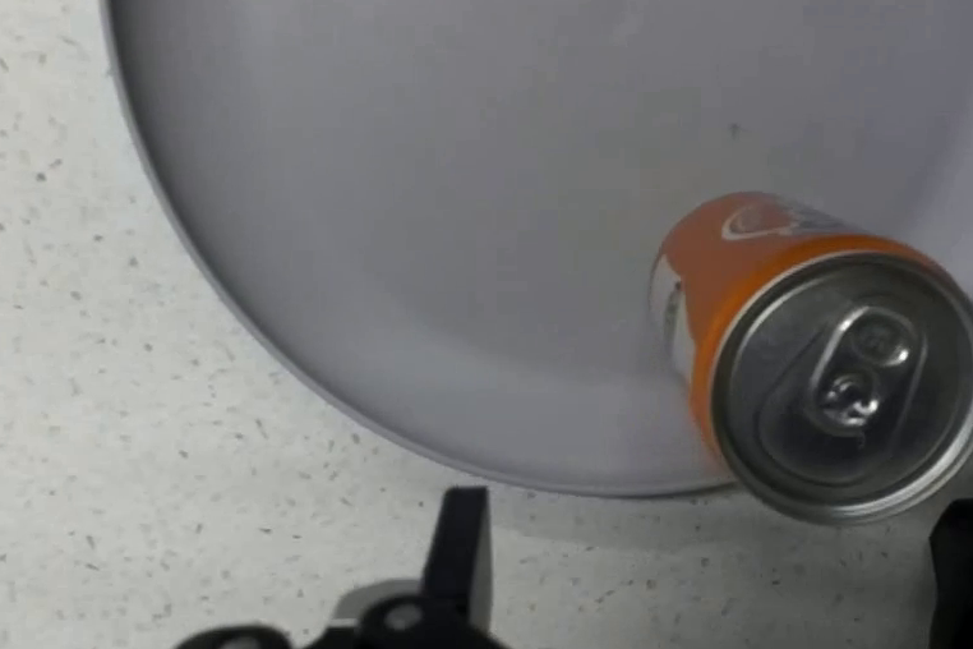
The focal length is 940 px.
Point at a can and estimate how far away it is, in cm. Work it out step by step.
Position in the image: (821, 326)
Opposite edges: (759, 497), (865, 231)
Span in the image = sqrt((865 - 759)**2 + (497 - 231)**2) = 286 px
Real span ~ 5.3 cm
Distance from the camera = focal length * real span / span in the image = 940 * 5.3 / 286 = 17.4 cm
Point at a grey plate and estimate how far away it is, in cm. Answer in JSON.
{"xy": [436, 134], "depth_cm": 26.1}
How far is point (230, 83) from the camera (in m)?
0.254
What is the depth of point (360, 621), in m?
0.115
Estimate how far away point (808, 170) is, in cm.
26.4
